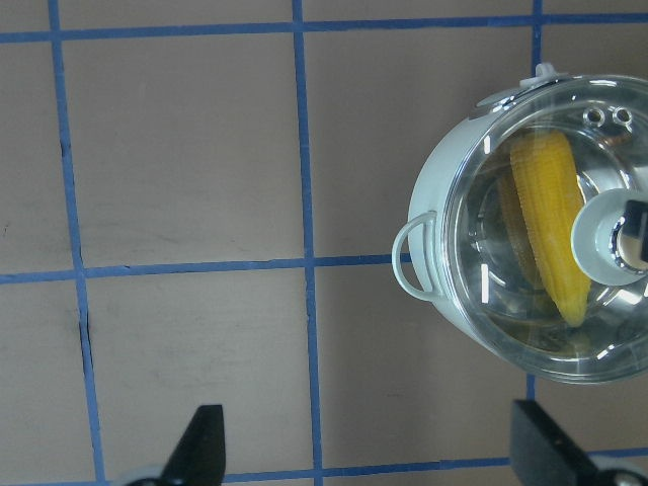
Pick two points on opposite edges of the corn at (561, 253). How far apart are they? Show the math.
Physical size ≈ 18.3 cm
Edge pixels: (535, 131), (577, 325)
Apparent size = √((577 - 535)² + (325 - 131)²) = 198 px
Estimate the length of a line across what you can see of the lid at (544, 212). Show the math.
Physical size ≈ 23.7 cm
Edge pixels: (544, 82), (544, 375)
Apparent size = 375 - 82 = 293 px
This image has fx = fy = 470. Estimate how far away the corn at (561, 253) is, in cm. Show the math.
Depth = focal length × physical size / apparent size = 470 × 18.3 / 198 = 43.4 cm
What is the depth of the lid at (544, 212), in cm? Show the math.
Depth = focal length × physical size / apparent size = 470 × 23.7 / 293 = 38.0 cm
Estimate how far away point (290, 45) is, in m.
0.470
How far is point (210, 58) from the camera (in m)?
0.468
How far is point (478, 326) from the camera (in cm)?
37.2
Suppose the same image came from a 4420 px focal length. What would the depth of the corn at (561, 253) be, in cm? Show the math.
Depth = focal length × physical size / apparent size = 4420 × 18.3 / 198 = 408.5 cm
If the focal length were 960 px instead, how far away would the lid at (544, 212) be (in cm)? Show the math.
Depth = focal length × physical size / apparent size = 960 × 23.7 / 293 = 77.7 cm
